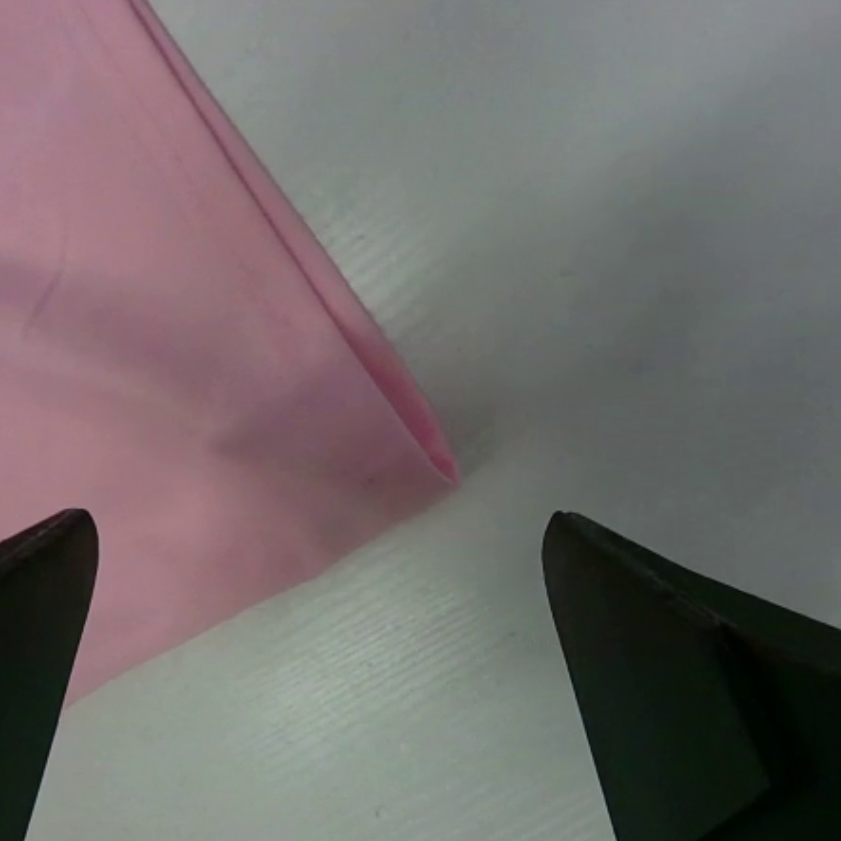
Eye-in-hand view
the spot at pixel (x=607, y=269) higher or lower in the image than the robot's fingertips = higher
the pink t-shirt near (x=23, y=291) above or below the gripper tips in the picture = above
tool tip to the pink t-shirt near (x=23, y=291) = 11.1 centimetres
